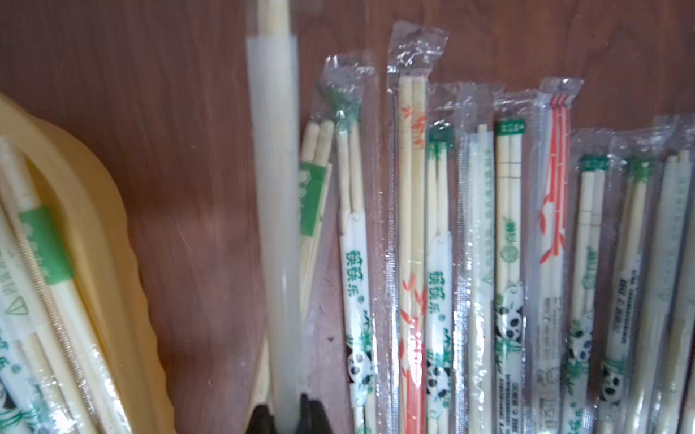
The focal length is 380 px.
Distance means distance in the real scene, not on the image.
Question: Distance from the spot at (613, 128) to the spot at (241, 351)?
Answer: About 0.196 metres

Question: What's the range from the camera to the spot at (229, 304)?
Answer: About 0.162 metres

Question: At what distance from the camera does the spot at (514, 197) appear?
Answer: About 0.187 metres

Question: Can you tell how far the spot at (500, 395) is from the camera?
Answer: About 0.210 metres

